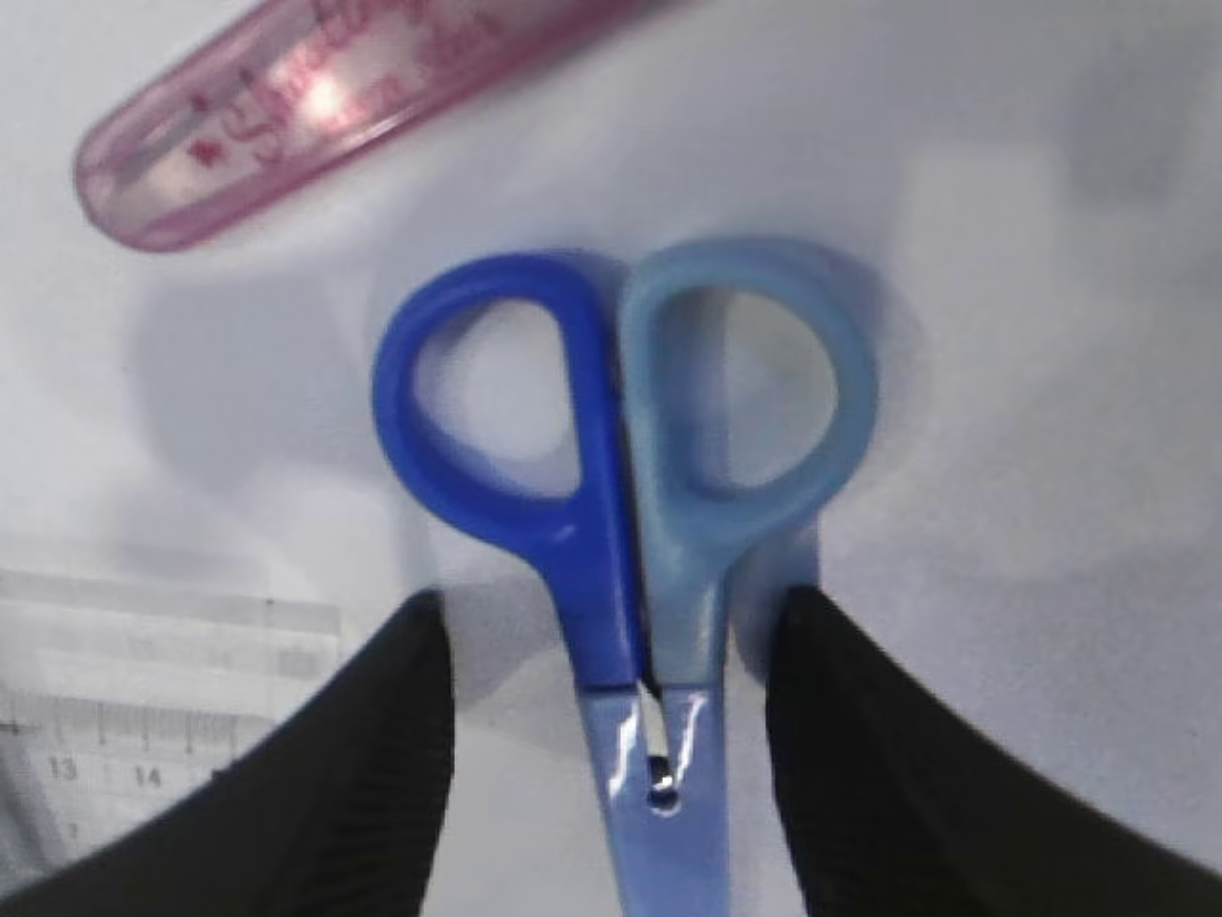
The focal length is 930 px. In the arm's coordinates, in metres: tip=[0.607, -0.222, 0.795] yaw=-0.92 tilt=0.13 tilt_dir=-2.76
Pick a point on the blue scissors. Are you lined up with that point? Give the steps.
Blue scissors: pixel (625, 640)
Spot straight below the gripper: (606, 619)
Error right in the picture: about 0.003 m
Error up in the picture: about 0.004 m
Picture right, in the arm's axes = (cos(yaw), sin(yaw)) = (cos(-0.92), sin(-0.92)) = (0.606, -0.796)
Picture up, in the arm's axes = (-sin(yaw), cos(yaw)) = (0.796, 0.606)
Move = error right * picture right + error up * picture up = 0.003 * (0.606, -0.796) + 0.004 * (0.796, 0.606) = (0.005, 0.000) m
New position = tip + move = (0.607, -0.222) + (0.005, 0.000) = (0.612, -0.222) m
Distance to move = sqrt(0.005^2 + 0.000^2) = 0.005 m
Lined up (within 0.02 m)? 0.005 < 0.02, so yes
